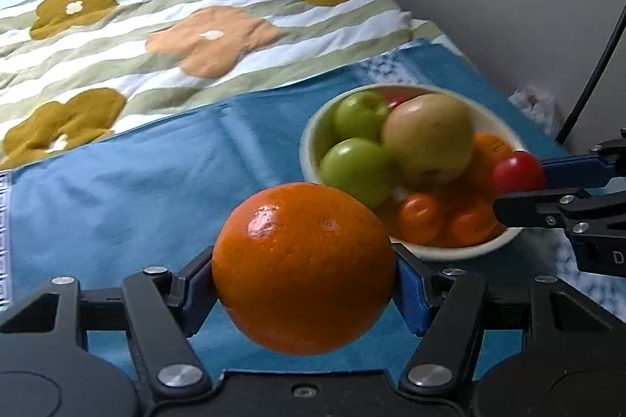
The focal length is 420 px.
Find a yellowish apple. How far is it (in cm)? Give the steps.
Pixel: (430, 137)
Endpoints: (425, 94), (434, 187)
Size in pixels = √((434 - 425)² + (187 - 94)²) = 93 px
Physical size ≈ 7.0 cm
Depth = focal length × physical size / size in pixels = 420 × 7.0 / 93 = 31.6 cm
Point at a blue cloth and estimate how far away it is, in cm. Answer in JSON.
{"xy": [143, 173], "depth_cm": 36.3}
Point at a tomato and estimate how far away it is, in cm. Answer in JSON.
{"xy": [517, 173], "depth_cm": 20.1}
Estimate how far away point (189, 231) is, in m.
0.322
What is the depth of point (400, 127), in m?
0.306
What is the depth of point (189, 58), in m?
0.836
